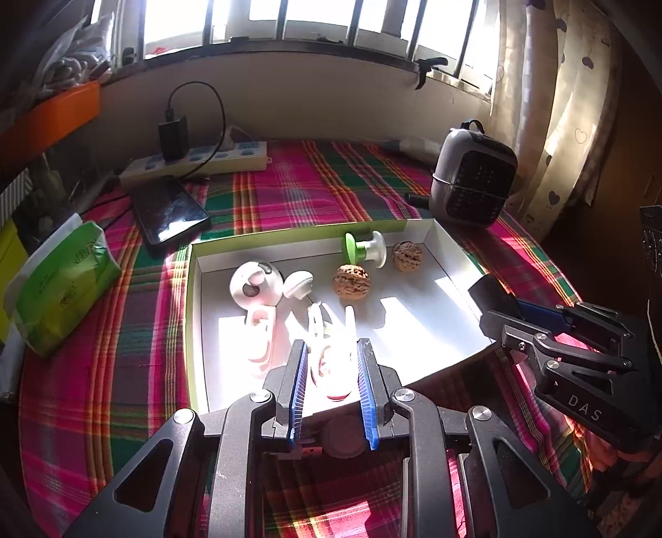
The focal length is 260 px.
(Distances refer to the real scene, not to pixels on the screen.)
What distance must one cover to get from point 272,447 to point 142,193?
0.368 metres

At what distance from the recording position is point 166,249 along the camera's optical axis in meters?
0.222

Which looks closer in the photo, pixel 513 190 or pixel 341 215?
pixel 341 215

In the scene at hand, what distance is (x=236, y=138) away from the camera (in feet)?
1.231

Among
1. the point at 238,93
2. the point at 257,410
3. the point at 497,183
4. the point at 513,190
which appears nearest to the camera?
the point at 257,410

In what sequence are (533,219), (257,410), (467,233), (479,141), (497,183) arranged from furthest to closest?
(533,219)
(467,233)
(497,183)
(479,141)
(257,410)

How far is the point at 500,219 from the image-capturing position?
0.377 metres

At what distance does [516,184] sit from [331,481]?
0.559m

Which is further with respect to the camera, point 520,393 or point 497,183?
point 497,183

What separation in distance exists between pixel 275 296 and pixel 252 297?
0.77 inches

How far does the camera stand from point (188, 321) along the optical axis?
144 mm

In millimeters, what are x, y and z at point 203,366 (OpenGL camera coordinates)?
(-88, -59, -154)

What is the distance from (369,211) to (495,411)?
262mm

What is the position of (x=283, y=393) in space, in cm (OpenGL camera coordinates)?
(-1.6, -3.8, -8.0)

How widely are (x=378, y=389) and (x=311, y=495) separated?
0.326 ft

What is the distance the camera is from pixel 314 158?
16.06 inches

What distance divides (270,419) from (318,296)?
0.460 ft

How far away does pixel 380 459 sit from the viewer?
0.132 m

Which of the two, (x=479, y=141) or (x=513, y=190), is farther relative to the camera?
(x=513, y=190)

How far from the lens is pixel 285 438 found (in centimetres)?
6.5

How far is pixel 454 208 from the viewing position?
0.961 feet

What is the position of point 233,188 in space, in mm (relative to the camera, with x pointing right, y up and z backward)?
(-128, 122, -303)

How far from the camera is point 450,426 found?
0.214ft
